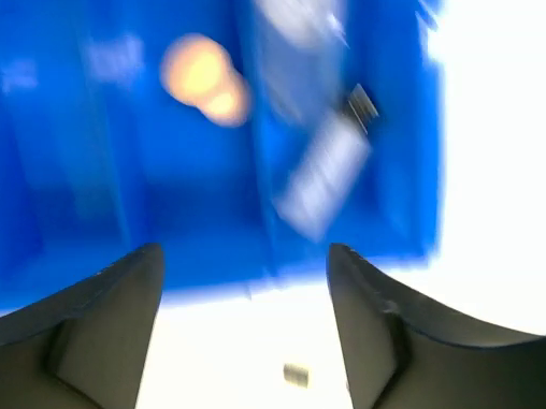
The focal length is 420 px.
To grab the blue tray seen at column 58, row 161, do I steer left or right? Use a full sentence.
Measured against the claw, the blue tray seen at column 58, row 161 lies left.
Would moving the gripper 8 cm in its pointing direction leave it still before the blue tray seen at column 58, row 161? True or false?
true
